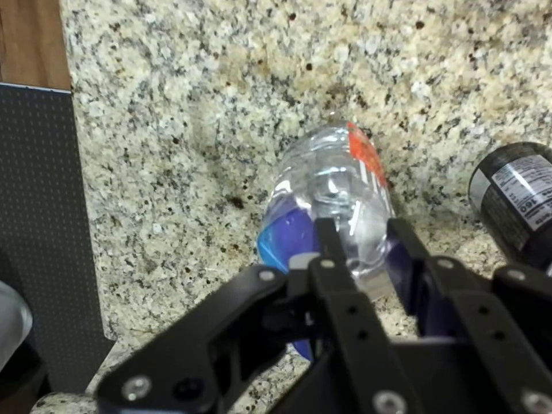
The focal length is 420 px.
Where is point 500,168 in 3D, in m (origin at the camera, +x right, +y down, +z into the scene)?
(0.143, -0.024, 0.265)

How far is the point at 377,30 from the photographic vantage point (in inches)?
10.66

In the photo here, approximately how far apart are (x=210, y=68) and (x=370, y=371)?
0.862 feet

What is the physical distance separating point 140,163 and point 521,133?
282 mm

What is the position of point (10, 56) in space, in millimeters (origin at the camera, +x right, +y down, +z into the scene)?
(-754, -428, 1224)

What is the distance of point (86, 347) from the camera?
170.9 cm

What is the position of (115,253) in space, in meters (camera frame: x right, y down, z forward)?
(-0.143, 0.042, 0.382)

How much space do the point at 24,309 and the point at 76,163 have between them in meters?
0.682

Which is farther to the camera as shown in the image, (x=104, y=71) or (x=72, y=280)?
(x=72, y=280)

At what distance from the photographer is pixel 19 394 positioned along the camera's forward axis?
65.24 inches

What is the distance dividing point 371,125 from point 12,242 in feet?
5.172

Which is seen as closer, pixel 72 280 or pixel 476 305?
pixel 476 305

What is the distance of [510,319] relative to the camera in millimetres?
95

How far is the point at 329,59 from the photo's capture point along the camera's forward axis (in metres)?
0.283

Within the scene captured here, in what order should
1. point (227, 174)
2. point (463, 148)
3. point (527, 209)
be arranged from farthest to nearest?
point (227, 174) > point (463, 148) > point (527, 209)

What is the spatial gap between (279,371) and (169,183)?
0.261m

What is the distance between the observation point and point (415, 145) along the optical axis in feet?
0.988

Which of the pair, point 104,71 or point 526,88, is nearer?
point 526,88

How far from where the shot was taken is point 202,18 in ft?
0.928

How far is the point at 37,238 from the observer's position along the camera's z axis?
1.488 metres

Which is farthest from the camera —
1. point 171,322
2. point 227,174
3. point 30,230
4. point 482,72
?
point 30,230

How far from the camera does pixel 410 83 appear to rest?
28.3cm

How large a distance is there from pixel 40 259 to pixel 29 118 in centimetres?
52.0
